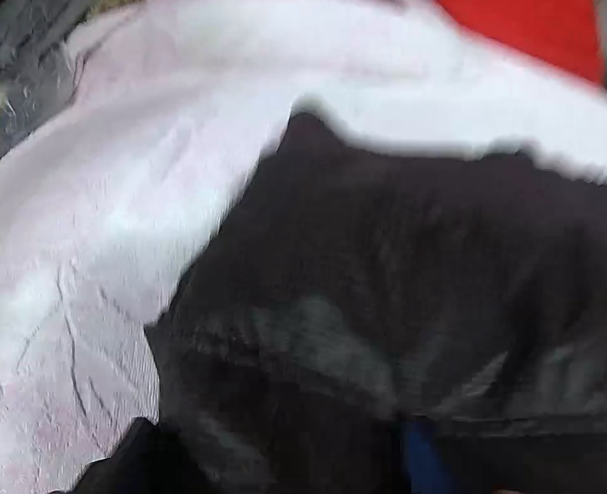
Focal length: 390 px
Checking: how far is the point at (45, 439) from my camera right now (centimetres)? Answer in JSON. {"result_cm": 13.6}
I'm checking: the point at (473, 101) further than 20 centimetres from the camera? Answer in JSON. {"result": true}
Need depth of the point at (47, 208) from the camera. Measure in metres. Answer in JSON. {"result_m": 0.235}
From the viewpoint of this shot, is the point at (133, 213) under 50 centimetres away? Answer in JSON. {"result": true}
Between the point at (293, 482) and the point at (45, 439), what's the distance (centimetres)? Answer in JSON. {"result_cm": 12.8}
